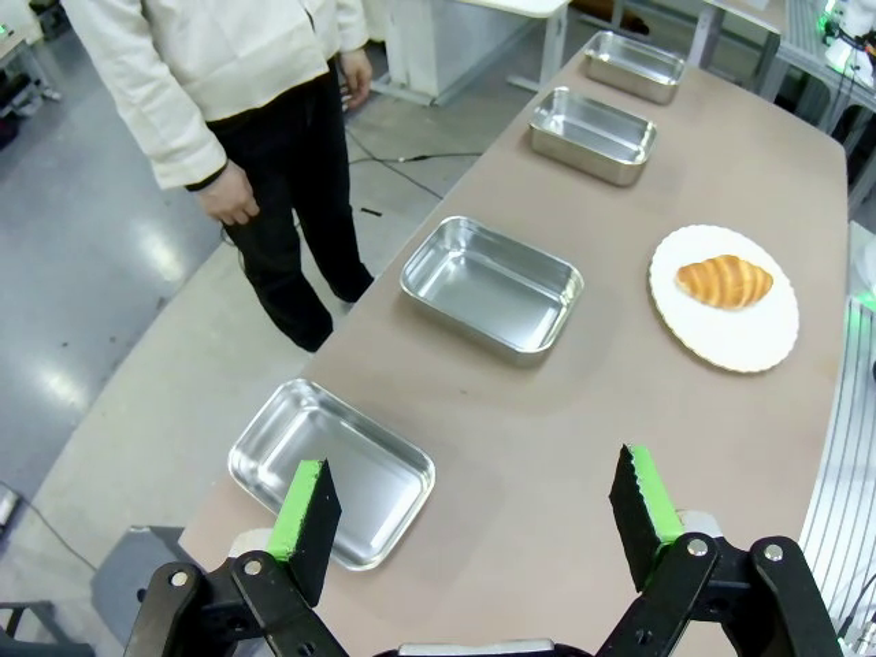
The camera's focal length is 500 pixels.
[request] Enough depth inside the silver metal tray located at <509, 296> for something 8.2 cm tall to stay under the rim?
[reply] No.
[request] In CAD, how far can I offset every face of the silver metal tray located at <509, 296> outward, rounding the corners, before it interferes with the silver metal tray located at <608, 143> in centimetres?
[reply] 19.6 cm.
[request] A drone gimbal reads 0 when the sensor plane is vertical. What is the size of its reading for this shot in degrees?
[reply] 60°.
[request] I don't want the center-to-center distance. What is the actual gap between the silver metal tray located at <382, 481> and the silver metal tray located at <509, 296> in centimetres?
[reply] 12.9 cm.
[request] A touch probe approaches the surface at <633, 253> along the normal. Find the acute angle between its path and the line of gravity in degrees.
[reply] 0°.
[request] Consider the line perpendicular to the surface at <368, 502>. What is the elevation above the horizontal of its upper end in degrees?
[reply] 89°.
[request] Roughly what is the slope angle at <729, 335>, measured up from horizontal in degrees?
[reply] 6°.
